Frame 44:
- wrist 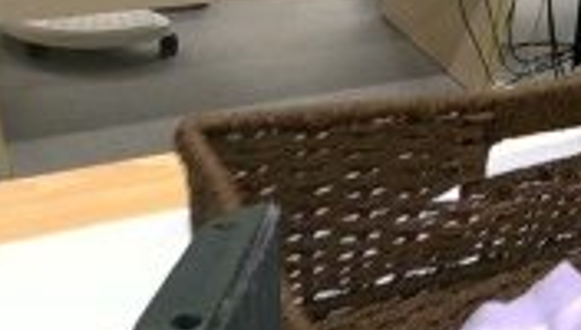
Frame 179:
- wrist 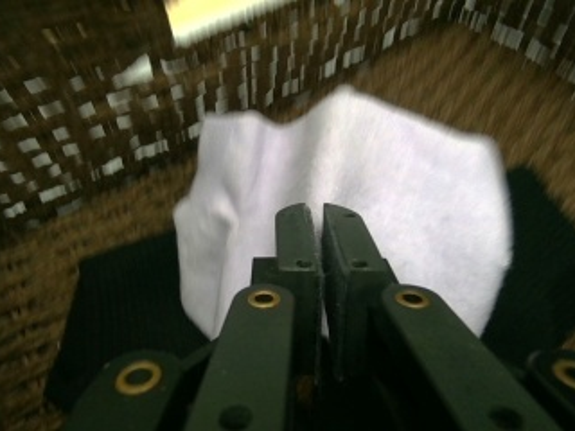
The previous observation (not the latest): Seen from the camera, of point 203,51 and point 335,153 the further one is point 203,51.
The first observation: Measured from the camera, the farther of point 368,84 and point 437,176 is point 368,84.
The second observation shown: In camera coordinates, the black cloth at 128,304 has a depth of 163mm.
